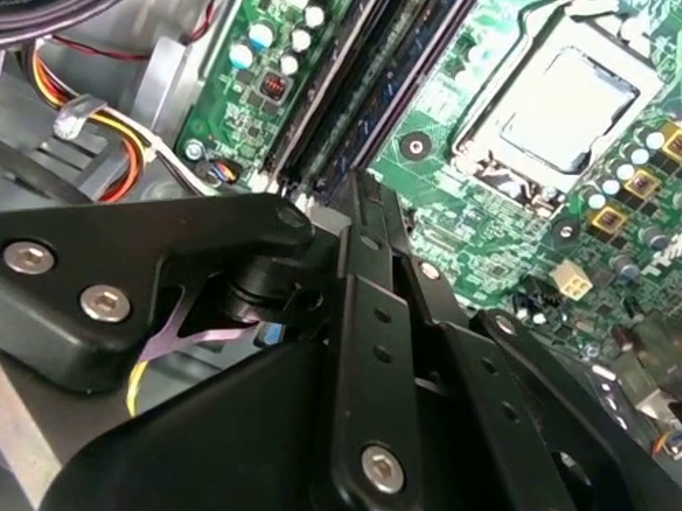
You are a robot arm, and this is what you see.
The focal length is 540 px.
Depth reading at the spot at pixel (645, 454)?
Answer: The camera is 10.2 cm from the spot at pixel (645, 454).
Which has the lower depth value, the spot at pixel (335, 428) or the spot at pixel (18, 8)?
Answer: The spot at pixel (335, 428), I think.
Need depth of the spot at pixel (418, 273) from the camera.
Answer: 12.8 cm or so.
